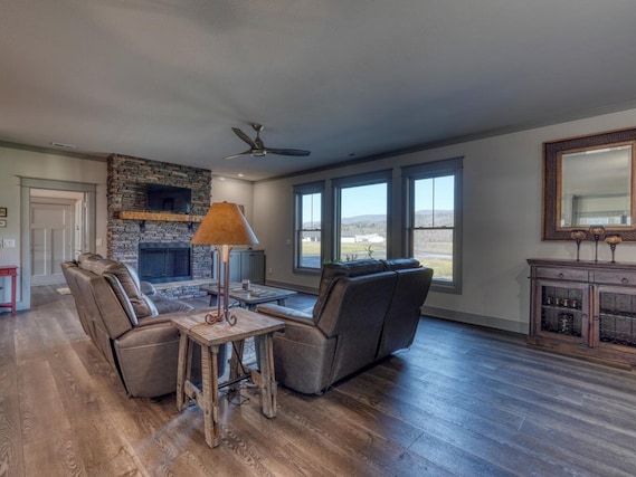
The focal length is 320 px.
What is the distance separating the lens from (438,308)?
16.6 ft

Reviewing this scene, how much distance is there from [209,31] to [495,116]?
337 centimetres

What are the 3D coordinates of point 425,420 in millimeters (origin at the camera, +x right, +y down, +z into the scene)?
(738, 1263, 2256)

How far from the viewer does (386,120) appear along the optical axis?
4.03 m

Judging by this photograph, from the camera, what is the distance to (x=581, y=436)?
2.15 meters

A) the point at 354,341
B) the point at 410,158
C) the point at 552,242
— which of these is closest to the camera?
the point at 354,341

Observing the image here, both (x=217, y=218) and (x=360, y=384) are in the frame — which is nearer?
(x=217, y=218)

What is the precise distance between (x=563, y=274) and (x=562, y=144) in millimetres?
1569

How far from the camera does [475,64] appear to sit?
2.75 m

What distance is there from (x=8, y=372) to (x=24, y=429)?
1.18 metres

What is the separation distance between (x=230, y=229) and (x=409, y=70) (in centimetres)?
211

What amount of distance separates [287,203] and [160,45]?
514cm

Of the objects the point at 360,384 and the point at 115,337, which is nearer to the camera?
the point at 115,337

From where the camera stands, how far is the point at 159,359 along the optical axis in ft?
7.62

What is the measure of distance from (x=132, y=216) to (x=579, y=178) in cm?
677

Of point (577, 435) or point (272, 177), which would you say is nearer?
point (577, 435)

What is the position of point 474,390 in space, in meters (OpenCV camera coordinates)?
(1.29, 1.26, 2.72)

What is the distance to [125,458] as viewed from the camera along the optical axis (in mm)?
1751

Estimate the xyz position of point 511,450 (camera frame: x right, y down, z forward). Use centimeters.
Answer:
(115, 127, 198)

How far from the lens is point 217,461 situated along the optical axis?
176cm

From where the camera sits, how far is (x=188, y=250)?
22.2 ft

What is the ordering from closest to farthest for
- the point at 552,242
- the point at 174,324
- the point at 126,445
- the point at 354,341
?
the point at 126,445, the point at 174,324, the point at 354,341, the point at 552,242

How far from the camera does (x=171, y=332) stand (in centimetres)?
236
